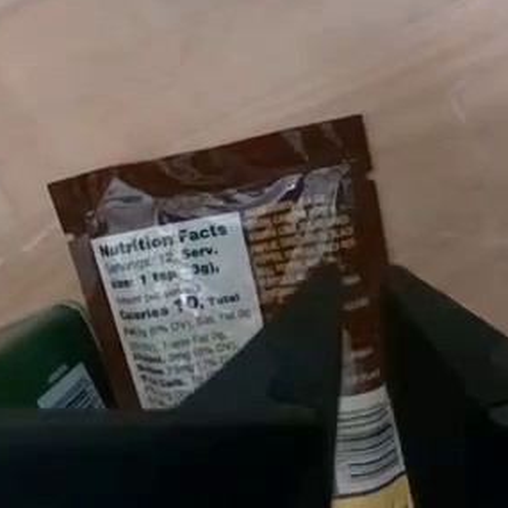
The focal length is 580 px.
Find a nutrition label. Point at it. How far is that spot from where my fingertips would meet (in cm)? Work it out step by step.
Where the fingertips would meet: pixel (352, 293), depth ≈ 11.0 cm
Nutrition label: pixel (177, 277), depth ≈ 14.7 cm
Forward = object depth - fingertip depth = 14.7 - 11.0 = 3.7 cm
Right of the fingertips ≈ -4.1 cm
Down from the fingertips ≈ 0.2 cm
Straight-line distance = √(forward² + right² + down²) = √(3.7² + (-4.1)² + 0.2²) = 5.5 cm
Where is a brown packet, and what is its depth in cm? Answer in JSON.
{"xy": [205, 229], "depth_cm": 14.6}
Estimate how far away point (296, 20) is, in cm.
13.5
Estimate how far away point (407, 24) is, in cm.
13.2
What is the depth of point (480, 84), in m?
0.132
